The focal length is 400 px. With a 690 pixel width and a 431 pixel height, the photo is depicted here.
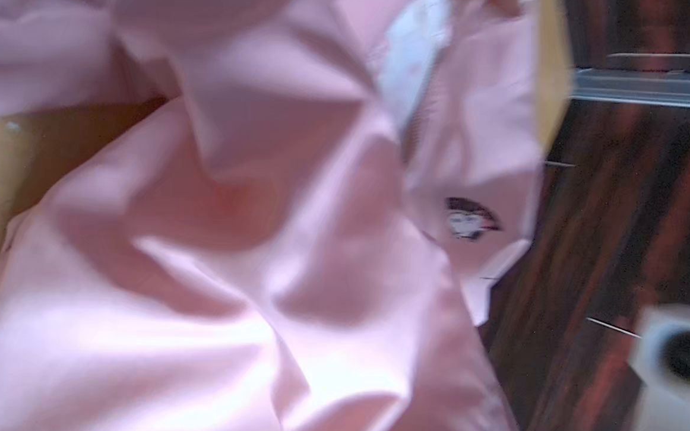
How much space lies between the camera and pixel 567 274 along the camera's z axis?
0.735m

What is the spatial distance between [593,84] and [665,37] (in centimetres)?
12.6

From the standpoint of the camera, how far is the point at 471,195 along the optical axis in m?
0.418

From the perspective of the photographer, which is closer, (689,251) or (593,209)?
(689,251)

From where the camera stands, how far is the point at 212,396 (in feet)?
0.435

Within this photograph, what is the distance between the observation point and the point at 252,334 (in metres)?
0.134

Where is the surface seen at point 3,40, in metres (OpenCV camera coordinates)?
(-0.130, -0.062, 0.145)

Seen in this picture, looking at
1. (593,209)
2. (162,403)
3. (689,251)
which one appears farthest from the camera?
(593,209)

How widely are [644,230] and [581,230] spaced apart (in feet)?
0.263

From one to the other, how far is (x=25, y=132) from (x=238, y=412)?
0.141 m

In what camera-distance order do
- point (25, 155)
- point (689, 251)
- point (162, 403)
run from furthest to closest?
point (689, 251) → point (25, 155) → point (162, 403)

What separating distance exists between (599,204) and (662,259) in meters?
0.118

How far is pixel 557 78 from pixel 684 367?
2.024 feet

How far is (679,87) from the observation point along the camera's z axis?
0.731m

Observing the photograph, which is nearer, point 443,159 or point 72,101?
point 72,101

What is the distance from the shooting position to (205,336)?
0.130 metres

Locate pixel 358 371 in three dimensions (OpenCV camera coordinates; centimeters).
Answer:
(0.4, 5.2, 13.7)

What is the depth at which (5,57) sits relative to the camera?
147mm

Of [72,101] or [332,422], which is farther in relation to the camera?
[72,101]

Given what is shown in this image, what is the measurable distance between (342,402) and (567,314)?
0.691 meters

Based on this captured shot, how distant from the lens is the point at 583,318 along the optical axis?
0.704 m

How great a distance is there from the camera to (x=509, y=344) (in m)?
0.742

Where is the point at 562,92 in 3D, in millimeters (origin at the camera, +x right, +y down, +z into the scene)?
(341, -178, 741)
